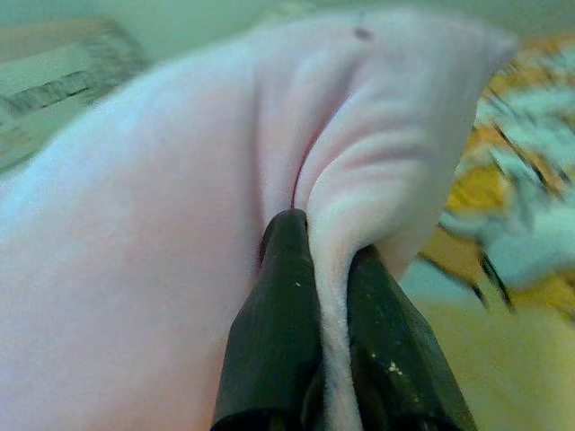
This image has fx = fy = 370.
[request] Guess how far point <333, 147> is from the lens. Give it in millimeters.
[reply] 107 millimeters
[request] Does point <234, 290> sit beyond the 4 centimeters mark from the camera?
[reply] yep
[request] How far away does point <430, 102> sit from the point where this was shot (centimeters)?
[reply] 12.1 centimeters
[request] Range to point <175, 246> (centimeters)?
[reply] 9.8 centimeters
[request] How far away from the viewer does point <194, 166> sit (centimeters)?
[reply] 11.3 centimeters
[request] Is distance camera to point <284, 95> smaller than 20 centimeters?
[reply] yep
